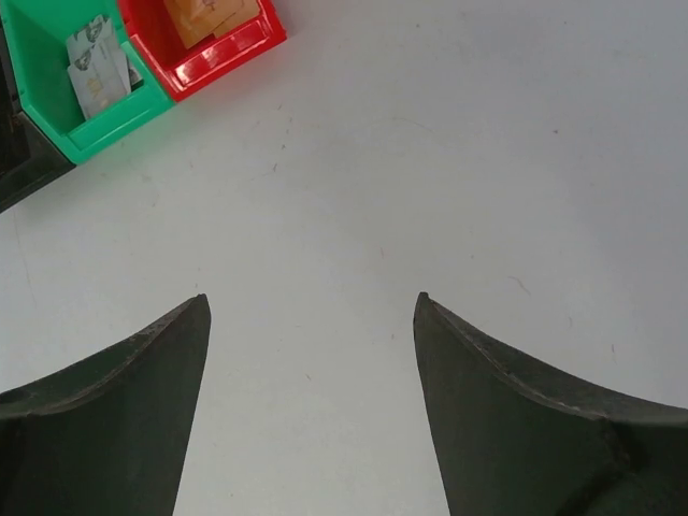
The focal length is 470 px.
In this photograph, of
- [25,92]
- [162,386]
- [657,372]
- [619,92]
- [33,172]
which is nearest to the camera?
[162,386]

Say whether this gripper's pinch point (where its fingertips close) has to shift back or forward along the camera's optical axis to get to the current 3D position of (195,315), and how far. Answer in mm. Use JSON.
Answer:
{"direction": "back", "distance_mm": 19}

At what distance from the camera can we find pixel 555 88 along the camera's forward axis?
37.3cm

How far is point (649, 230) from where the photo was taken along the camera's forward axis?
338 mm

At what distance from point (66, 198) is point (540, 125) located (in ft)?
1.51

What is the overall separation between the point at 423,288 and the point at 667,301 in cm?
16.3

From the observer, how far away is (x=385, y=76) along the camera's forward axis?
1.345 feet

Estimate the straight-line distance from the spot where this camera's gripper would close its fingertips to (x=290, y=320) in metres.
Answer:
0.24

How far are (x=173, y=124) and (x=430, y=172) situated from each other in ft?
0.85

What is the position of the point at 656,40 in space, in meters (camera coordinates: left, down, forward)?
(-0.235, -0.164, 0.362)

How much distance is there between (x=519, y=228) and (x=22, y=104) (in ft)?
1.45

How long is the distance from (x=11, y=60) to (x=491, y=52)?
44.0 cm

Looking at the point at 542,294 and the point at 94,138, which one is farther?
the point at 94,138

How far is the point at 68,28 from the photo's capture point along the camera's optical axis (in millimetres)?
482

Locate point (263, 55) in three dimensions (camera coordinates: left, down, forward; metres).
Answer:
(0.078, -0.197, 0.445)

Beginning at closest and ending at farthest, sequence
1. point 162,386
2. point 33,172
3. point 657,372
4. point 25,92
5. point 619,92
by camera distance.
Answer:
point 162,386
point 657,372
point 619,92
point 25,92
point 33,172

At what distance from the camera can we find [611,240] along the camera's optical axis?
0.34 metres

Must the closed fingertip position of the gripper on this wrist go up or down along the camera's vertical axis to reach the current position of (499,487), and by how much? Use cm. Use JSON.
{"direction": "down", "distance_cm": 2.5}

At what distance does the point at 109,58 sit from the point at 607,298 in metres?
0.51

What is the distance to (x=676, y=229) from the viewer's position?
33.4 cm

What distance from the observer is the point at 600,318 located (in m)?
0.33

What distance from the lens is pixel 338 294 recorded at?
1.253 ft

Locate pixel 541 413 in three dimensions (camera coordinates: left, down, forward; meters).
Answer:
(-0.029, 0.023, 0.071)

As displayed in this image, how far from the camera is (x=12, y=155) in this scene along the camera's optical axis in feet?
1.47

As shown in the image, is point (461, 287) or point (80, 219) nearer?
point (461, 287)

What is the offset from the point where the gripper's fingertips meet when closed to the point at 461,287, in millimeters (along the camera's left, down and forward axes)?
(-100, 6, 211)

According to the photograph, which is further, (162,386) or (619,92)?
(619,92)
